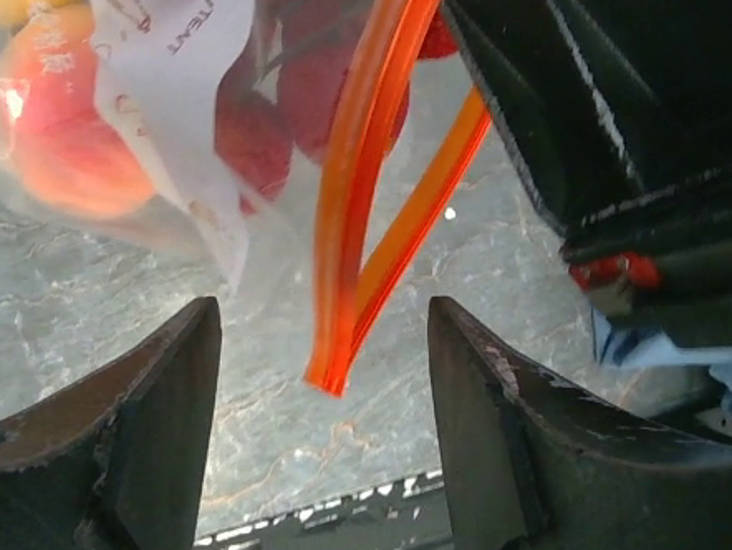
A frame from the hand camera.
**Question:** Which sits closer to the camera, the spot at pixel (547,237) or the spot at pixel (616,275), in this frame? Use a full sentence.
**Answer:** Looking at the spot at pixel (547,237) and the spot at pixel (616,275), what sits nearer the lens is the spot at pixel (616,275).

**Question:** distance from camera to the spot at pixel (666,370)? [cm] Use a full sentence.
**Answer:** The z-distance from the camera to the spot at pixel (666,370) is 48.7 centimetres.

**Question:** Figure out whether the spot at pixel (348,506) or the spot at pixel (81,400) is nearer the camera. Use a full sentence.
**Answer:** Between the spot at pixel (81,400) and the spot at pixel (348,506), the one more in the foreground is the spot at pixel (81,400).

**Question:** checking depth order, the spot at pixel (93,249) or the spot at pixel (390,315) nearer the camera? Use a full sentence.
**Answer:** Weighing the spot at pixel (93,249) against the spot at pixel (390,315) for camera distance, the nearer is the spot at pixel (93,249).

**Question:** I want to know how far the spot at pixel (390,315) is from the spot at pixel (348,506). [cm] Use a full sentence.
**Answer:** The Euclidean distance from the spot at pixel (390,315) to the spot at pixel (348,506) measures 10.7 centimetres.

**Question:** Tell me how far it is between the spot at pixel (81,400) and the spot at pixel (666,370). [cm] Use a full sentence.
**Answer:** As the crow flies, the spot at pixel (81,400) to the spot at pixel (666,370) is 47.7 centimetres.

